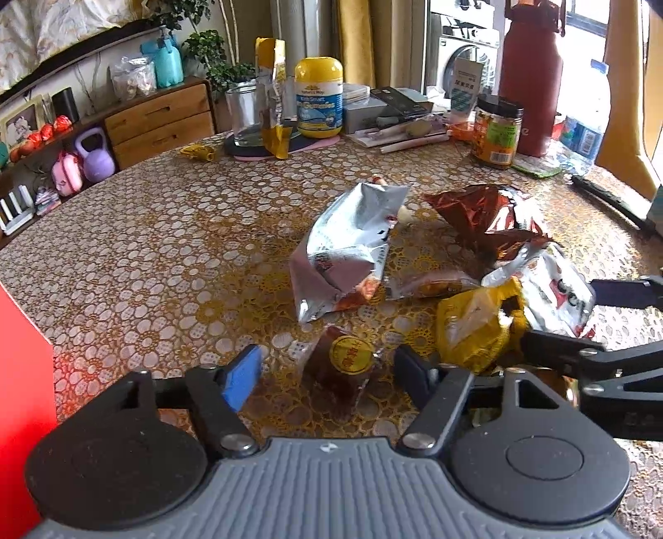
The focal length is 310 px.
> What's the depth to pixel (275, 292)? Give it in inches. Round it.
8 inches
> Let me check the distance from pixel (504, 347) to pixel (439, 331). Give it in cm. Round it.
4 centimeters
